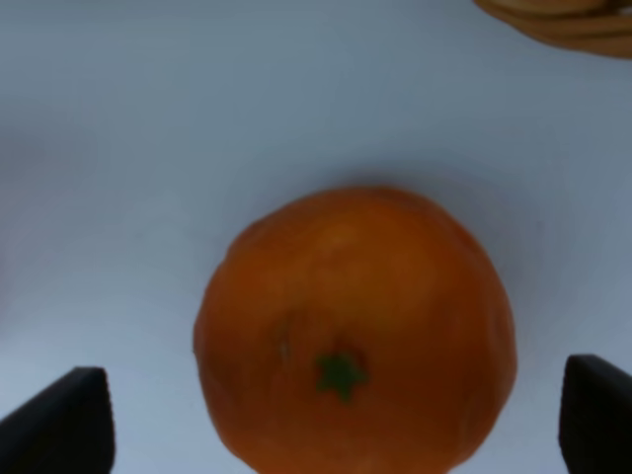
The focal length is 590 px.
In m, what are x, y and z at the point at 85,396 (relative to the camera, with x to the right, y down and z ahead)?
(-0.041, 0.028, 0.107)

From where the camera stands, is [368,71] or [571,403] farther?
[368,71]

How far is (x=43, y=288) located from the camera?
181 mm

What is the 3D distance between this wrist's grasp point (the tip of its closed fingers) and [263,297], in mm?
26

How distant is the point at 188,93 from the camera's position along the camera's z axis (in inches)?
6.85

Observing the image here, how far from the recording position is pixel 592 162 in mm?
166

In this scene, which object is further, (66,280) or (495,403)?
(66,280)

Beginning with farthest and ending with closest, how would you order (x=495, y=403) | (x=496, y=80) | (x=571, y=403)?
(x=496, y=80)
(x=495, y=403)
(x=571, y=403)

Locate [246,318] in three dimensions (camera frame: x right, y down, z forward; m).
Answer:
(-0.015, 0.017, 0.130)

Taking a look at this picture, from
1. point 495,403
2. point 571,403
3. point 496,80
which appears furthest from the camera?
point 496,80

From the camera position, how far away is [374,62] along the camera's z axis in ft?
0.56

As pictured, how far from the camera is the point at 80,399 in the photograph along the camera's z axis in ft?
0.35

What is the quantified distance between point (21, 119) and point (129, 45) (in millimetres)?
39

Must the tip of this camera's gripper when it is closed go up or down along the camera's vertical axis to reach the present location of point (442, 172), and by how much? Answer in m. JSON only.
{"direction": "up", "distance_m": 0.050}

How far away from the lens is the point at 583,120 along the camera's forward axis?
0.17m

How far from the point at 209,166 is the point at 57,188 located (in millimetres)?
46

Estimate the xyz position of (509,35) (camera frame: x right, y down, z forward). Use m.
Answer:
(0.054, -0.057, 0.166)

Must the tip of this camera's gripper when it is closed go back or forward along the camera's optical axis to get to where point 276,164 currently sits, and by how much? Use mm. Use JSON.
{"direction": "forward", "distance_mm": 54}

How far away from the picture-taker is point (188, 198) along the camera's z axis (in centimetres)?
17.6

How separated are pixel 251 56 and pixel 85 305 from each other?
8.9 centimetres

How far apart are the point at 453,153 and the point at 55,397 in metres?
0.12

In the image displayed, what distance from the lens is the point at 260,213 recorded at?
174 mm

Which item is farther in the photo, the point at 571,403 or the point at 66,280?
the point at 66,280

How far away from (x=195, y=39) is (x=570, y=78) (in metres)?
0.11

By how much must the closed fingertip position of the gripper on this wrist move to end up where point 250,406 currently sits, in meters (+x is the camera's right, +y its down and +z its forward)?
(-0.018, 0.005, 0.010)

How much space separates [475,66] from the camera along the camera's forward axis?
0.17 meters

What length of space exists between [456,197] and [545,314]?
0.04 m
